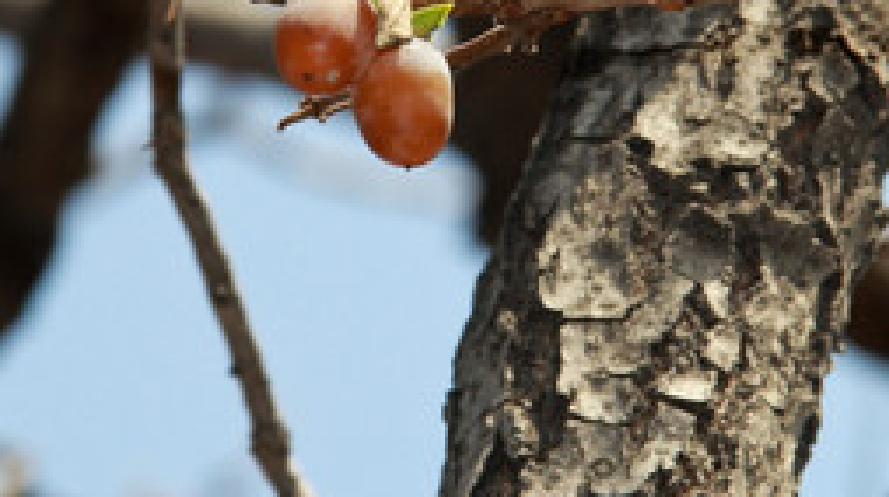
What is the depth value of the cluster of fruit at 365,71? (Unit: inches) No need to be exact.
16 inches.
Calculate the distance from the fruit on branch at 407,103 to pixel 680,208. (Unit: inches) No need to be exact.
3 inches.
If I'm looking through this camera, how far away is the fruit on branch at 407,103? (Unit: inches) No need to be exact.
16 inches.
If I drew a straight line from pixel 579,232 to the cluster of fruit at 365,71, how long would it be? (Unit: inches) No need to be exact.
3 inches.
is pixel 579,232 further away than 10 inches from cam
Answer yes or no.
Yes.
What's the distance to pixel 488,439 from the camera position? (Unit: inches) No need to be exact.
18 inches.
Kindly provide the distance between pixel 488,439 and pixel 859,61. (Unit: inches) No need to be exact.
4 inches.
